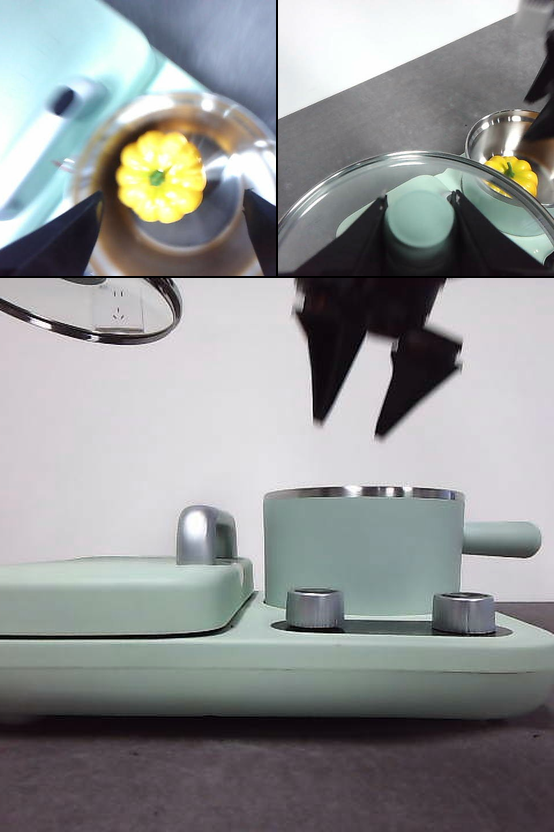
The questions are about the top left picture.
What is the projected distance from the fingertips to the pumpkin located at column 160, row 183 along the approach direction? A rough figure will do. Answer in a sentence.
In the pointing direction, the distance still to close between the jaws and the pumpkin located at column 160, row 183 is 3 in.
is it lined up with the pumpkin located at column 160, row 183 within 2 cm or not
no
